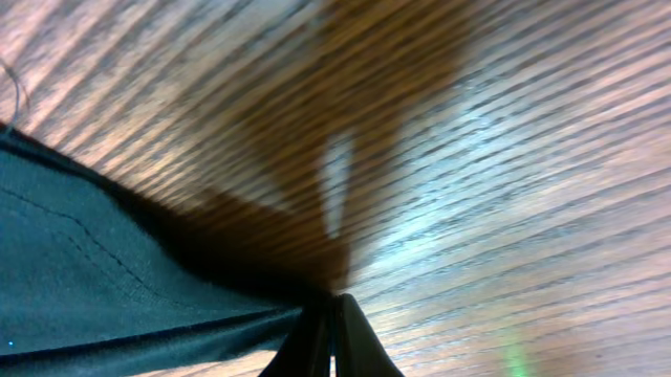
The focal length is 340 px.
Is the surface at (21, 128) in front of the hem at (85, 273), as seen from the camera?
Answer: yes
